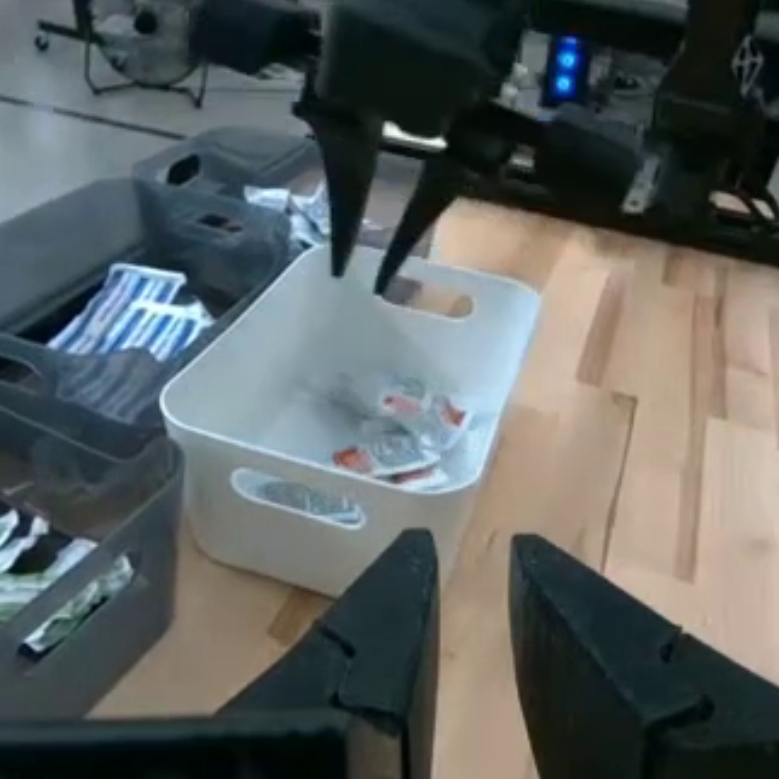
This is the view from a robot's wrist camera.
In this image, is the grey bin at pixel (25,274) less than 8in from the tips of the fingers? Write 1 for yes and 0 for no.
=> 0
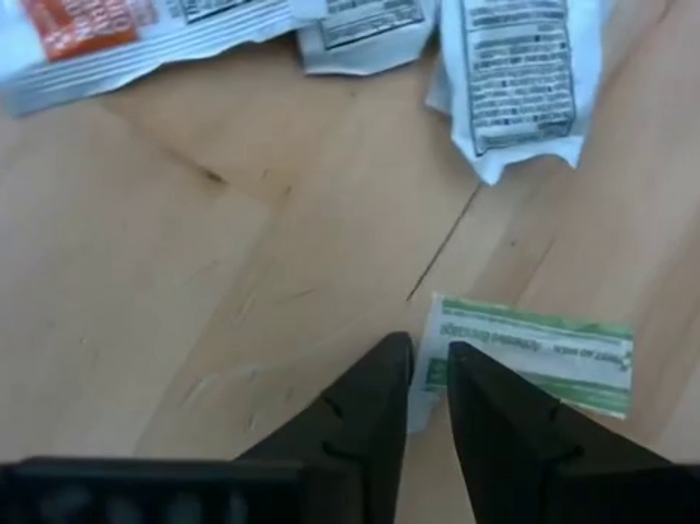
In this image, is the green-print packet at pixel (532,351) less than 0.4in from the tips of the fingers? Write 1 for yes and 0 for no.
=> 0
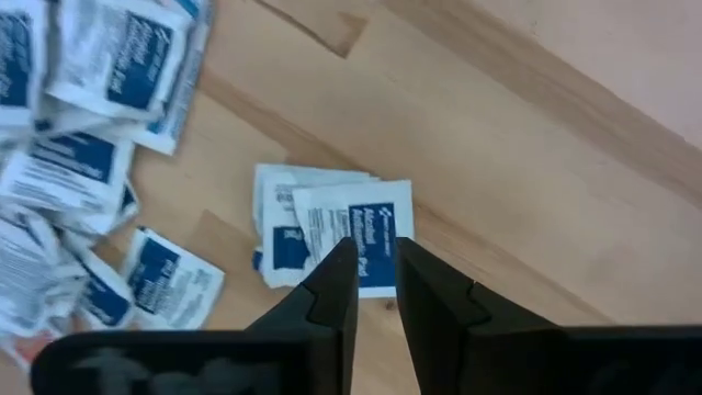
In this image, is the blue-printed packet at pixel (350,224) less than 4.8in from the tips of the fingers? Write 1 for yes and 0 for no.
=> 1
